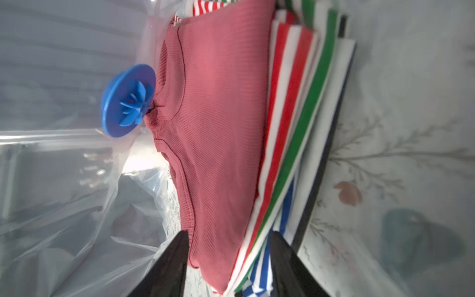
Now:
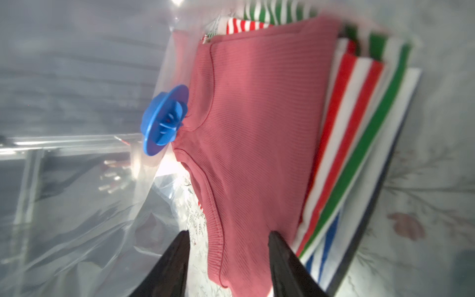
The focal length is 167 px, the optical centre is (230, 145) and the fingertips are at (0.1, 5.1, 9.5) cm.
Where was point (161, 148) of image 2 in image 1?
[127, 130]
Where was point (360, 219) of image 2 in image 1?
[310, 190]
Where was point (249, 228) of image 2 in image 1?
[216, 208]
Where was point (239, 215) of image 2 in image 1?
[208, 197]
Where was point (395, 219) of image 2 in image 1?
[340, 188]
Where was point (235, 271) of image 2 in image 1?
[203, 250]
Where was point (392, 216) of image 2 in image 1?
[337, 186]
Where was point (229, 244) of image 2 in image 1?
[199, 226]
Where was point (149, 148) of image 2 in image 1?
[109, 128]
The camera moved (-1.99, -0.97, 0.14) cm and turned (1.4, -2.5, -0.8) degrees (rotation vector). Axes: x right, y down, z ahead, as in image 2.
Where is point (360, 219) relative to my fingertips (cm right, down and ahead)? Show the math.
Same point in image 1: (310, 190)
Lens distortion: small
Corrected for the turn = (310, 190) rotated by (-1.4, 2.5, 0.8) degrees = (319, 197)
Shift in x = 319 - 360 = -41 px
Pixels from centre = 319 - 230 = 89 px
Depth = (focal length * move right - pixels from centre * move ahead) / shift = (167 * (-1.99) - 89 * 0.14) / (-41) = (-332.33 - 12.46) / (-41) = -344.79 / (-41) = 8.4 cm
Right of the camera ~ 6.6 cm
Down from the camera ~ 3.5 cm
Offset = (right, down, depth) - fingertips = (6.6, 3.5, 8.4) - (0.1, 5.1, 9.5) = (6.5, -1.6, -1.1) cm
If I closed now, would that point be between the fingertips? no
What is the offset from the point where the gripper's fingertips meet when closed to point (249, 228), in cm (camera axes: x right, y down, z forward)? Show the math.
Same point in image 1: (216, 208)
Lens distortion: small
Corrected for the turn = (216, 208) rotated by (-1.4, 2.5, 0.8) degrees = (222, 212)
Shift in x = 222 - 249 = -27 px
Pixels from centre = 222 - 230 = -8 px
Depth = (focal length * move right - pixels from centre * move ahead) / shift = (167 * (-1.99) - (-8) * 0.14) / (-27) = (-332.33 - (-1.12)) / (-27) = -331.21 / (-27) = 12.3 cm
Right of the camera ~ 1.4 cm
Down from the camera ~ 5.7 cm
Offset = (right, down, depth) - fingertips = (1.4, 5.7, 12.3) - (0.1, 5.1, 9.5) = (1.3, 0.6, 2.8) cm
If I closed now, would that point be between the fingertips? no
